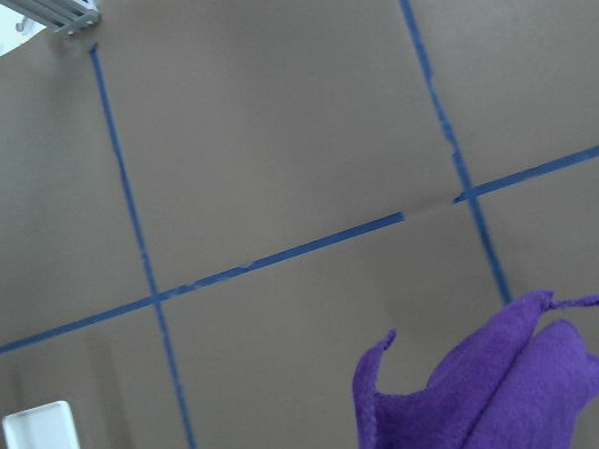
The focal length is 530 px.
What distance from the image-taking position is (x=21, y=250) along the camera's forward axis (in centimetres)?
74.9

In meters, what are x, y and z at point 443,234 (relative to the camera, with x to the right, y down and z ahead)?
(0.149, 0.010, 0.541)

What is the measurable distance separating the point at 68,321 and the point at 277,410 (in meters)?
0.312

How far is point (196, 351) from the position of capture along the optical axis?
2.102 ft

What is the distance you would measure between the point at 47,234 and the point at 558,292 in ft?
2.086

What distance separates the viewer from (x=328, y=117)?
0.593m

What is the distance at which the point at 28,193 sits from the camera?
2.460 feet

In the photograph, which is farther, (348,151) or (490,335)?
(348,151)

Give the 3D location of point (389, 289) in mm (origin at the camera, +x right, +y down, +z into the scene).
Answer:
(96, 69, 558)

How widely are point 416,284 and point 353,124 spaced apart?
0.615 ft

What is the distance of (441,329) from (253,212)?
0.248m

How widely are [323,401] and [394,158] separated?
27.5cm

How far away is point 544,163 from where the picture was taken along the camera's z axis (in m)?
0.508

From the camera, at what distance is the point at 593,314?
1.595ft

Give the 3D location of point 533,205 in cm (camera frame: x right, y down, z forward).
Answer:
(23.0, -1.9, 51.0)

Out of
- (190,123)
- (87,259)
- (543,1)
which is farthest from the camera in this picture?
(87,259)

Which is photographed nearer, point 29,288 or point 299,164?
point 299,164

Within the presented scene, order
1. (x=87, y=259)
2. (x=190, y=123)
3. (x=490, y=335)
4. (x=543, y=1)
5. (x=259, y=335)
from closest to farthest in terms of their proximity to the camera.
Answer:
(x=490, y=335) → (x=543, y=1) → (x=259, y=335) → (x=190, y=123) → (x=87, y=259)

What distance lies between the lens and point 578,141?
1.631ft

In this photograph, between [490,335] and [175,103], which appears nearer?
[490,335]

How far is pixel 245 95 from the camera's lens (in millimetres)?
632

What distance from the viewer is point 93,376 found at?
0.695 meters

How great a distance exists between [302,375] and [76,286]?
1.086 feet
